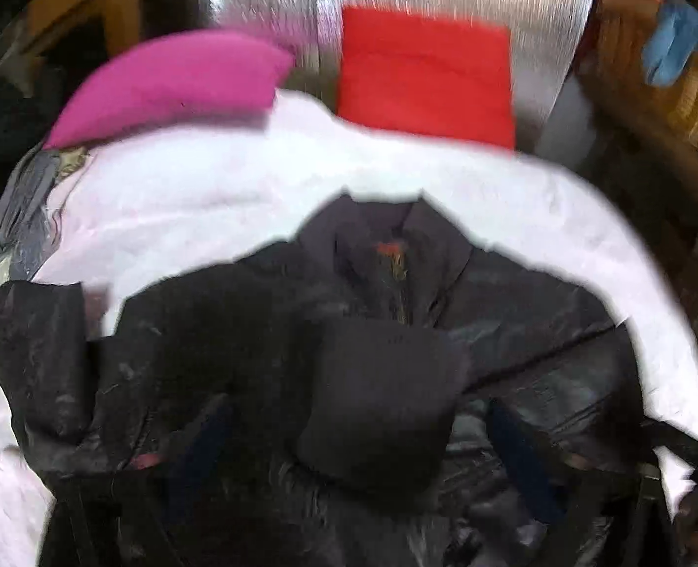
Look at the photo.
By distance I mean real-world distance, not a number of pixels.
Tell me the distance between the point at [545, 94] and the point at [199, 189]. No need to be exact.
85 cm
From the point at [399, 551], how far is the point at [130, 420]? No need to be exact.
20 cm
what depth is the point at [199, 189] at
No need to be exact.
35 cm
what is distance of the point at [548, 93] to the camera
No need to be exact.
57 cm
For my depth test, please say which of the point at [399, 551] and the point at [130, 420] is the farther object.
The point at [130, 420]
